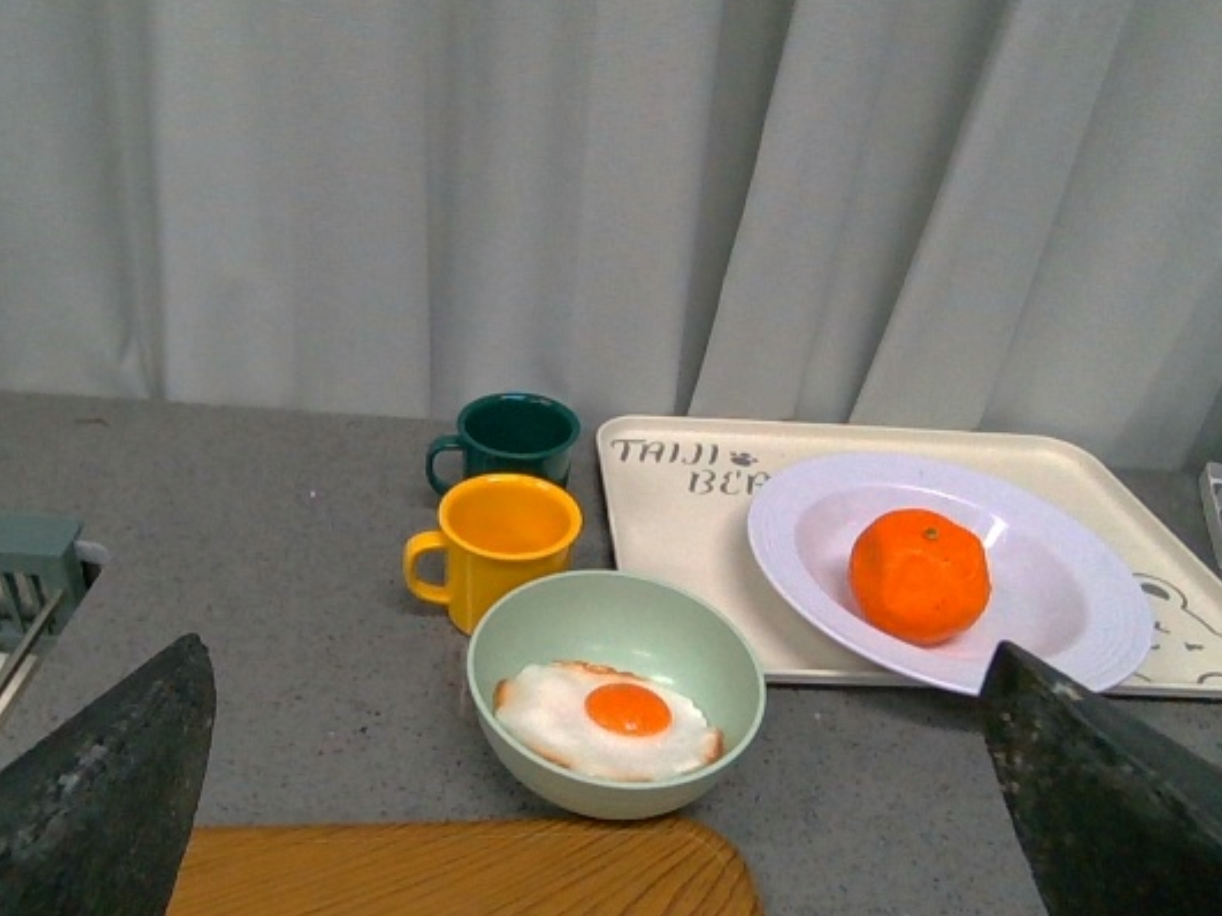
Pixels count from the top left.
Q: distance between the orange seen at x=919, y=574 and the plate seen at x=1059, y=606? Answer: ~5.0in
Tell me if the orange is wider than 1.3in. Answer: yes
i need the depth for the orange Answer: ~19.4in
